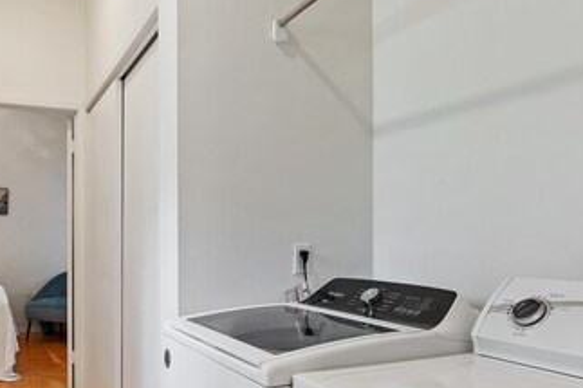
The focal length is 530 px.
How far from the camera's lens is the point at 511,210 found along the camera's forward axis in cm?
152

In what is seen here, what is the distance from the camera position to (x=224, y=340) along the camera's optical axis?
1.20 m

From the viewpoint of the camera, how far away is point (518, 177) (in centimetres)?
151

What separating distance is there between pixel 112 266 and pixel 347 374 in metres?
1.96

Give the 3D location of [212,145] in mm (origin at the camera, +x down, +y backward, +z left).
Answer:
(-149, -1665, 256)

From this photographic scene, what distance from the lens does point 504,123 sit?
1555 mm

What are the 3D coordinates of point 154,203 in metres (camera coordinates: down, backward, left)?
(0.04, -2.07, 0.55)

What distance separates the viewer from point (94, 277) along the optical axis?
10.2 ft

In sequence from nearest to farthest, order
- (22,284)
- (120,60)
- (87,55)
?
(120,60) → (87,55) → (22,284)

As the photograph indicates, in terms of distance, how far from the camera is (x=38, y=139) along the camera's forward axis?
20.6ft

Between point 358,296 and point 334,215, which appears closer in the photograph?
point 358,296

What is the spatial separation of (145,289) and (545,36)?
5.40ft

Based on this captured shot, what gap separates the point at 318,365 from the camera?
1.05 m

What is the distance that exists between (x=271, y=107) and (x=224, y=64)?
0.68 feet

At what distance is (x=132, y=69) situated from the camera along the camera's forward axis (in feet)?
8.11

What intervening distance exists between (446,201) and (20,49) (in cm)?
281

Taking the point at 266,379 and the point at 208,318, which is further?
the point at 208,318

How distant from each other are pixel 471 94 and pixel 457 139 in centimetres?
13

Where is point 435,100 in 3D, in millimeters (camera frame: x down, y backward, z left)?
(-284, -1765, -434)

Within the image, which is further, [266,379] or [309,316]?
[309,316]

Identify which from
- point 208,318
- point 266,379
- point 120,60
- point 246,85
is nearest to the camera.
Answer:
point 266,379

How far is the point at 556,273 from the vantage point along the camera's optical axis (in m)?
1.40

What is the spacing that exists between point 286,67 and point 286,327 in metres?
0.88
